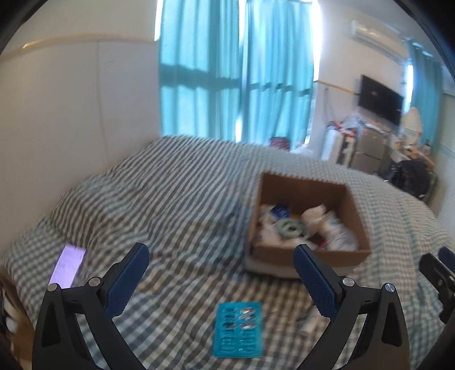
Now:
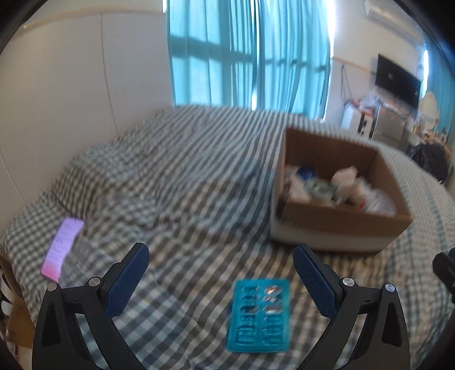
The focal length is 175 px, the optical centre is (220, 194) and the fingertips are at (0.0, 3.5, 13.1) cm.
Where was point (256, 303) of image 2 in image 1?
[234, 321]
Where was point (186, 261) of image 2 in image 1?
[178, 289]
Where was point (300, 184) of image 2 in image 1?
[270, 225]
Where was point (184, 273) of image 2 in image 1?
[176, 298]
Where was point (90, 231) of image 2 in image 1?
[94, 262]
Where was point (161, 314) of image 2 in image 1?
[162, 330]
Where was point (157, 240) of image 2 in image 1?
[153, 271]
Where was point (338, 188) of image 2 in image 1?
[307, 224]
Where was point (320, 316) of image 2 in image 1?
[287, 331]
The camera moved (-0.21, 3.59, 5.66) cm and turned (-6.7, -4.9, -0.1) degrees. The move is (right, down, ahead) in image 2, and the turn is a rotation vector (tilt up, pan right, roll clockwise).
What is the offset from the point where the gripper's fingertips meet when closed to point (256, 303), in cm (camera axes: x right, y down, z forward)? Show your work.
Match in image 1: (234, 321)
Lens distortion: too large to triangulate
Depth: about 17.3 cm
Right of the camera: about 4.2 cm
Down from the camera: about 12.6 cm
Offset = (right, down, depth) - fingertips = (4.2, 12.6, 17.3) - (0.0, 3.5, 13.1) = (4.2, 9.1, 4.2) cm
Would the fingertips close on that exact spot? no
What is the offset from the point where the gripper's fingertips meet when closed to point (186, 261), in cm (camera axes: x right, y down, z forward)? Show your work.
Match in image 1: (178, 289)
Lens distortion: too large to triangulate
Depth: about 21.1 cm
Right of the camera: about -4.4 cm
Down from the camera: about 8.6 cm
Offset = (right, down, depth) - fingertips = (-4.4, 8.6, 21.1) - (0.0, 3.5, 13.1) = (-4.4, 5.1, 8.0) cm
Would the fingertips close on that exact spot? no
